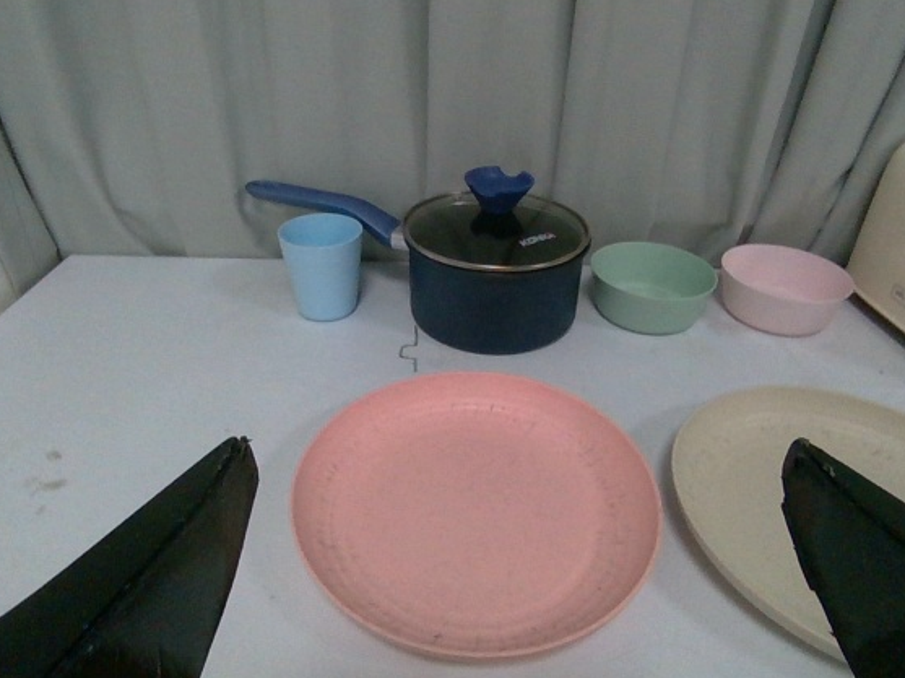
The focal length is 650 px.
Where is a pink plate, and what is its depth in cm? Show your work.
Position in the image: (476, 512)
Edge pixels: (293, 516), (660, 516)
Size in the image = 660 - 293 = 367 px
Physical size: about 21.9 cm
Distance from the camera = focal length * physical size / size in the image = 650 * 21.9 / 367 = 38.8 cm
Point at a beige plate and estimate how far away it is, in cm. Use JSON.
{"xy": [730, 447], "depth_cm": 46.3}
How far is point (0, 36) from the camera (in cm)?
56.3
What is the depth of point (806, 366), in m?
0.57
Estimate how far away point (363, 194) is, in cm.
65.5
